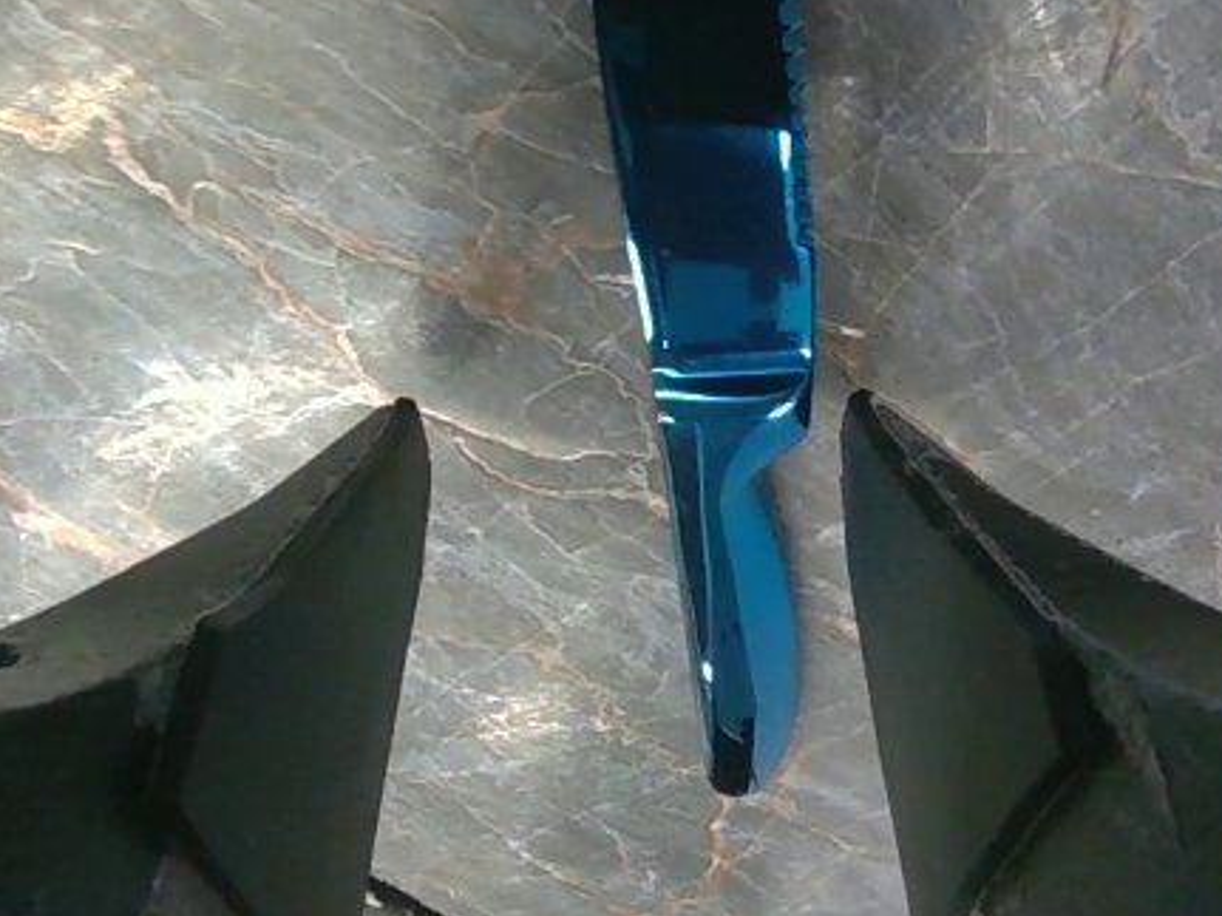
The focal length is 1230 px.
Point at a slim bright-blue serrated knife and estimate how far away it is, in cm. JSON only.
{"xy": [698, 38], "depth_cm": 11.4}
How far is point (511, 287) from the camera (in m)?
0.145
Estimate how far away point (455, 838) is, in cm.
26.0
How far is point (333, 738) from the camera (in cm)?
10.5
